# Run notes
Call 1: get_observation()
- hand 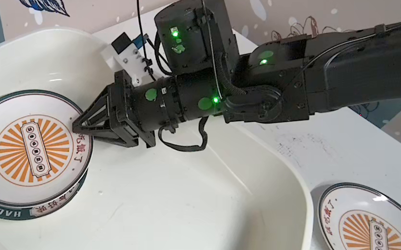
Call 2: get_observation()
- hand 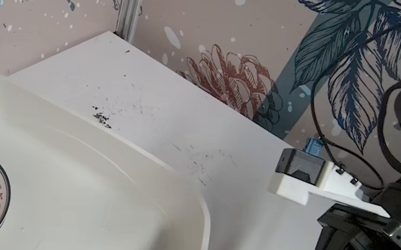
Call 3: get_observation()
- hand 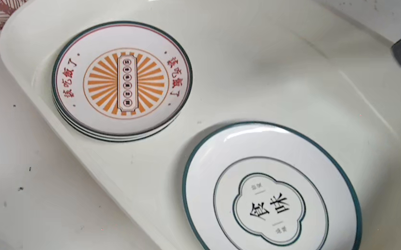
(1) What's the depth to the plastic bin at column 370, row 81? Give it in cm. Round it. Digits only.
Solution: 44
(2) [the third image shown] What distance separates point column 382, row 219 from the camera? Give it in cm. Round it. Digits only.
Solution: 41
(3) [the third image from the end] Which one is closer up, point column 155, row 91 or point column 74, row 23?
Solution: point column 155, row 91
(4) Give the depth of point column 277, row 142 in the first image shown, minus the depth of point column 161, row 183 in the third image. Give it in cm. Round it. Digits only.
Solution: 26
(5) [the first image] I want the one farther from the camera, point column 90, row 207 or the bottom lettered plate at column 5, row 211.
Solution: point column 90, row 207
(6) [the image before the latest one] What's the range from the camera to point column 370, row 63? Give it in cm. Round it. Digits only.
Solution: 74
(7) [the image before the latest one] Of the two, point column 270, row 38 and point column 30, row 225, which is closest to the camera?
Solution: point column 30, row 225
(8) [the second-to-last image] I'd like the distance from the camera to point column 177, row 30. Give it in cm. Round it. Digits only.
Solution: 89
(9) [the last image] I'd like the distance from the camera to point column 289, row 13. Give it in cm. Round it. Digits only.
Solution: 46
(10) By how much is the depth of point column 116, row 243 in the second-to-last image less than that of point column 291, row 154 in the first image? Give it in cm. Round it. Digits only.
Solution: 17
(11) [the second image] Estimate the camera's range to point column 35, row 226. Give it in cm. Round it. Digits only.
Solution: 42
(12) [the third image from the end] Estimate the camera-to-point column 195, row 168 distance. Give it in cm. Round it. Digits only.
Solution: 51
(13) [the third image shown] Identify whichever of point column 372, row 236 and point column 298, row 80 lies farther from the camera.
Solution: point column 298, row 80
